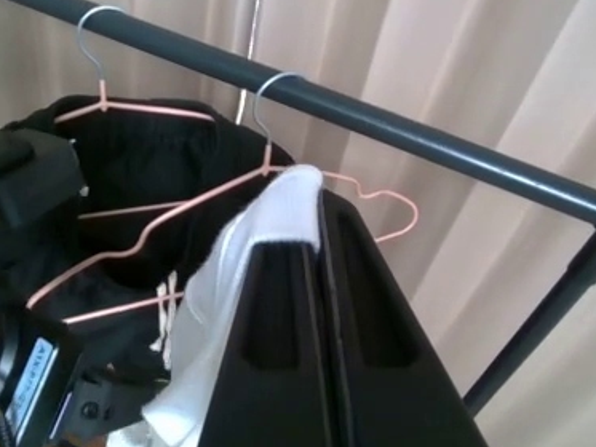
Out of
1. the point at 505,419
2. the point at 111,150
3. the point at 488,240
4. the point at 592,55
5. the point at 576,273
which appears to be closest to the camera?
the point at 576,273

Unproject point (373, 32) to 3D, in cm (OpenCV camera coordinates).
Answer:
(10.7, -27.5, 75.5)

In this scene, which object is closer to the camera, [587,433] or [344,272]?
[344,272]

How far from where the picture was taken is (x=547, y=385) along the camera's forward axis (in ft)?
3.371

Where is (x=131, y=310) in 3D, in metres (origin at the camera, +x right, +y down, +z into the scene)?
(-0.191, 0.100, 0.586)

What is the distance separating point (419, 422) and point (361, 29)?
76.6 centimetres

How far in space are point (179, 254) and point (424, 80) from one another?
460 mm

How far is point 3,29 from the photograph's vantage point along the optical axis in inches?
38.63

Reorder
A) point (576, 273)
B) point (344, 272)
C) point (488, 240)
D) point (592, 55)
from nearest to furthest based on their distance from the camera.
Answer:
point (344, 272)
point (576, 273)
point (592, 55)
point (488, 240)

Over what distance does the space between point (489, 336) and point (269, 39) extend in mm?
682

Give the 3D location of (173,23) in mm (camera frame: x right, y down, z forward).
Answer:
(-209, -336, 860)

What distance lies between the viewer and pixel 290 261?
0.340 ft

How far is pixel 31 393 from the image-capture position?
223 mm

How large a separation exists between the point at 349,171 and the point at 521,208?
0.279 metres

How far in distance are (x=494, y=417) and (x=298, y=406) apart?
1.201 meters

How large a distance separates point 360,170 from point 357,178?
0.017 metres

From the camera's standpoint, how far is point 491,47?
2.399 feet

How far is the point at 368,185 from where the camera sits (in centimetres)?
91.5

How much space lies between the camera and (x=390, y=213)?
3.152 ft

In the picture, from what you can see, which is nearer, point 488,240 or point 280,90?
point 280,90

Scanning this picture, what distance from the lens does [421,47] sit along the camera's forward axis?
0.760 meters

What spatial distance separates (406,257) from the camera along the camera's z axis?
38.03 inches

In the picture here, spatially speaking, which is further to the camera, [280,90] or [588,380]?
[588,380]
